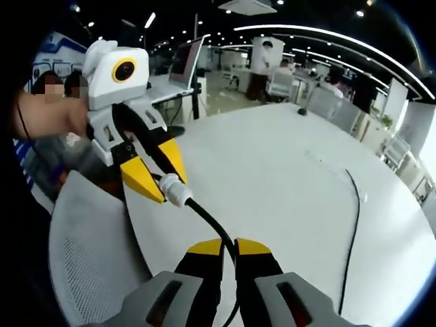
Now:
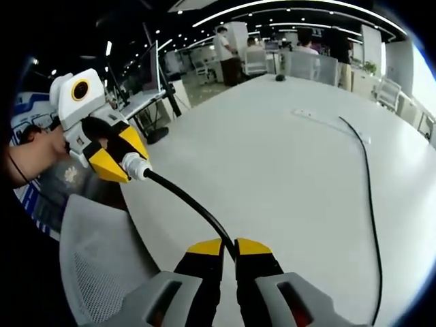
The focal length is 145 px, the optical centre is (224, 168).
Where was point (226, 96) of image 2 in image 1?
[248, 113]
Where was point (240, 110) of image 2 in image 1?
[259, 134]
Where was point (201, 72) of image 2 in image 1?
[226, 76]
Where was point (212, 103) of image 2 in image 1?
[233, 116]
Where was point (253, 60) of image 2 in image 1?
[279, 82]
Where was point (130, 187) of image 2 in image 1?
hidden
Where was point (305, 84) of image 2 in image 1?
[324, 126]
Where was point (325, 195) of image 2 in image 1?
[314, 241]
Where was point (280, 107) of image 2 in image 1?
[296, 144]
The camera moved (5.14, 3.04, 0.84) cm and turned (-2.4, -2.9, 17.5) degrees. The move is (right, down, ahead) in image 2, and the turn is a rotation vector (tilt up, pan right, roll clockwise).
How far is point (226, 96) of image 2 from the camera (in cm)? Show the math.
Same point in image 1: (248, 113)
Lens distortion: too large to triangulate
Estimated depth ≈ 68.1 cm
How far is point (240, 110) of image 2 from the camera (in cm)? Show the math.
Same point in image 1: (259, 134)
Lens distortion: too large to triangulate
Estimated depth ≈ 53.0 cm
